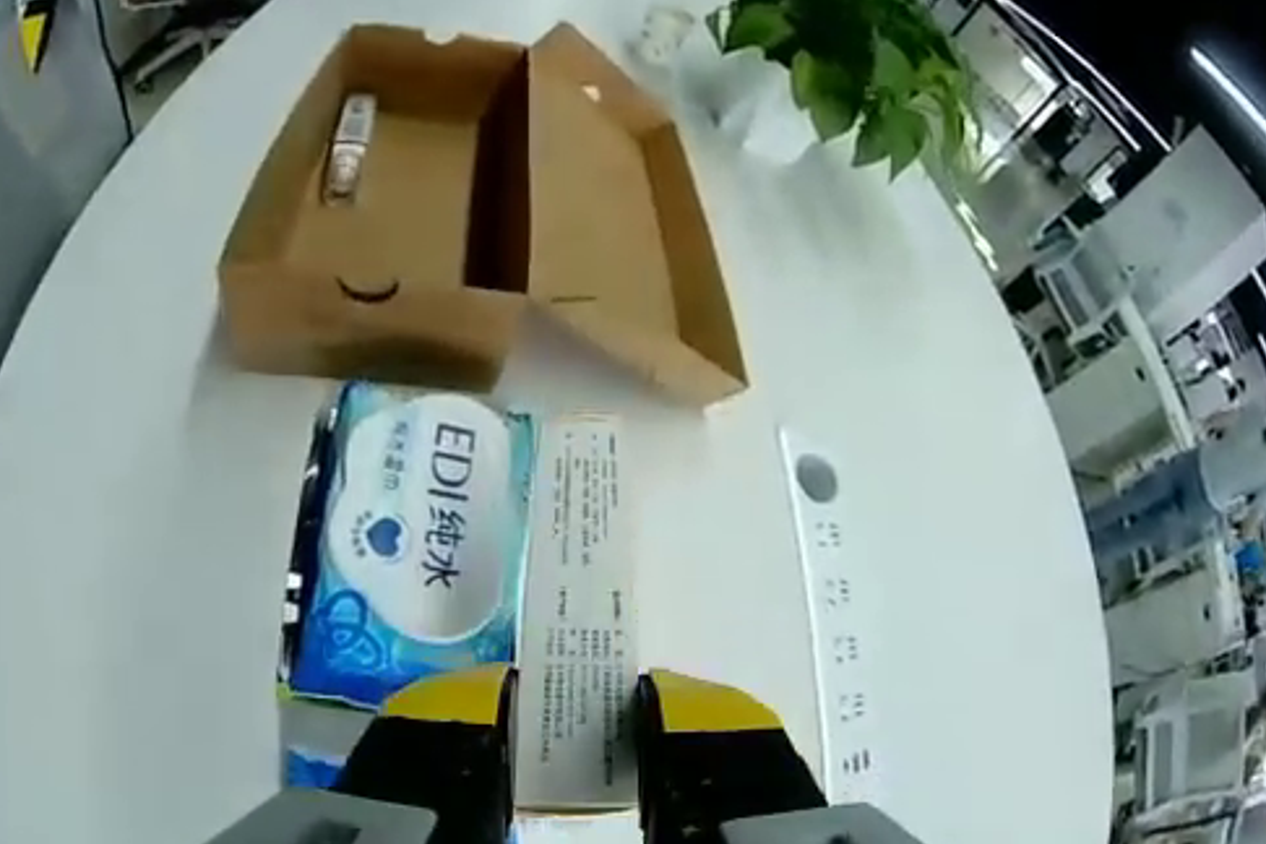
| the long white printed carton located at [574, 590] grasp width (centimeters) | 2.6 |
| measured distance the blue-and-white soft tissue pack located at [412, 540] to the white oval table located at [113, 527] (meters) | 0.183 |
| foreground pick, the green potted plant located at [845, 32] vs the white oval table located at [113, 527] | white oval table |
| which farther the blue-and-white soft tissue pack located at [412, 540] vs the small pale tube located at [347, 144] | small pale tube |
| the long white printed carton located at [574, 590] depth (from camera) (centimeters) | 12.7 |
